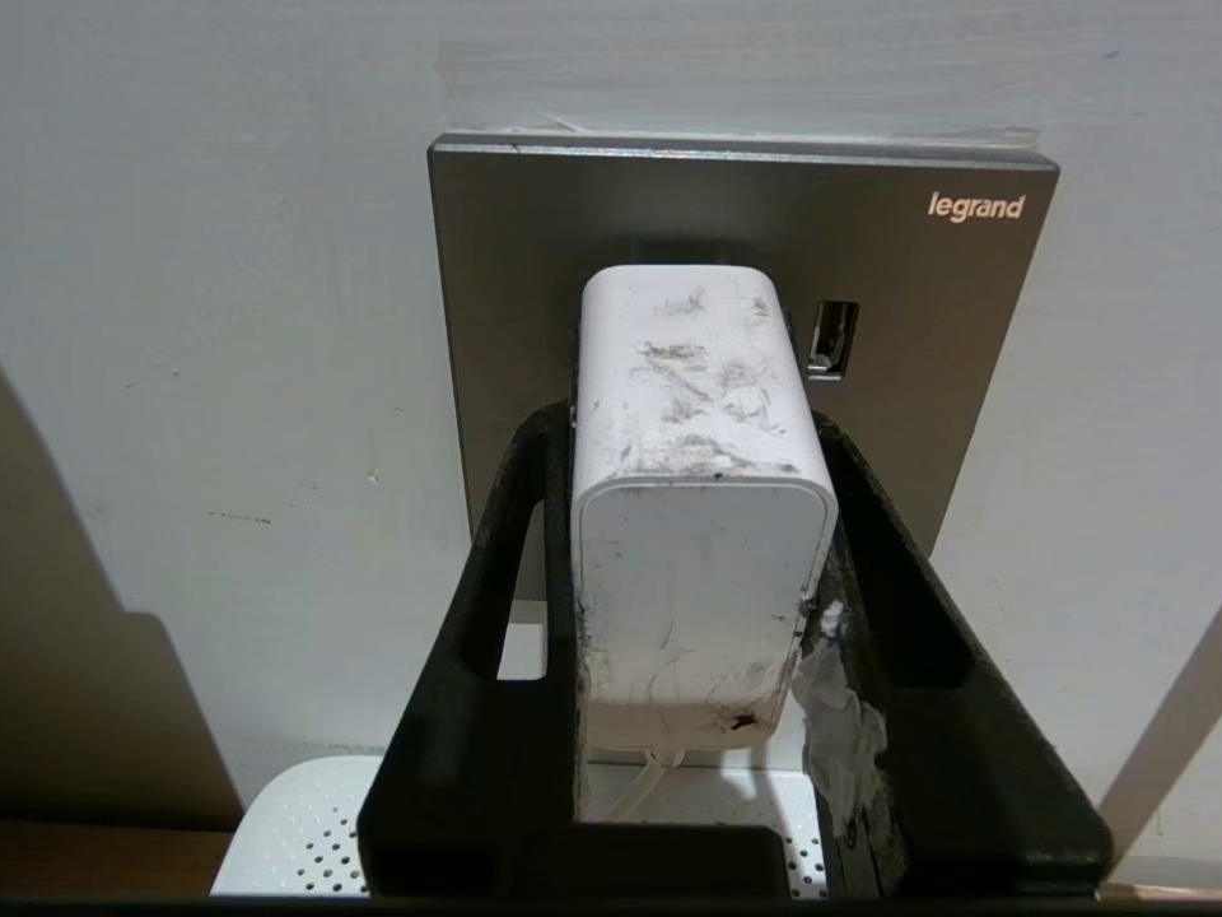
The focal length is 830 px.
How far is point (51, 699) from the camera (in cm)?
22.7
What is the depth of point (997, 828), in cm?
6.8
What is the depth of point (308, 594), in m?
0.192
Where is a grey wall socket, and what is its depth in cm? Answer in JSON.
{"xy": [940, 317], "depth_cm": 13.0}
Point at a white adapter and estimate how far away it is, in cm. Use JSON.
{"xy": [698, 510], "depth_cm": 9.3}
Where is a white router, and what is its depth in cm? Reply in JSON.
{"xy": [303, 834], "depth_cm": 21.1}
